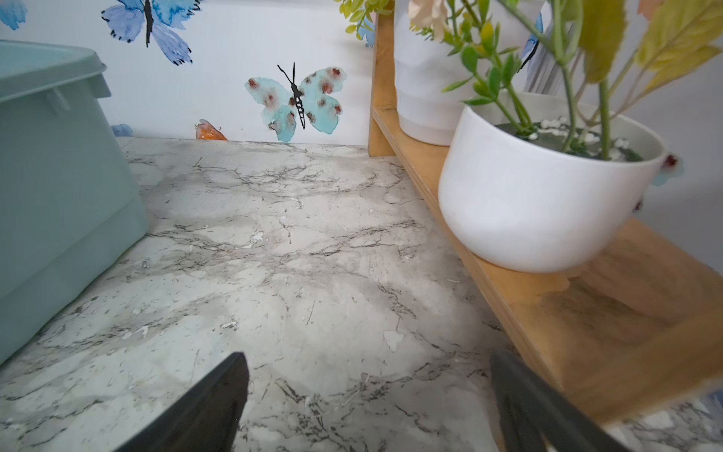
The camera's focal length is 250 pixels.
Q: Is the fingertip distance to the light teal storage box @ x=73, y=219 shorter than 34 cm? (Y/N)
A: Y.
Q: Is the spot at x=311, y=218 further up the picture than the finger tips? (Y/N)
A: Y.
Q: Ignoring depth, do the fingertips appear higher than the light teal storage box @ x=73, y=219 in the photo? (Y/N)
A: N.
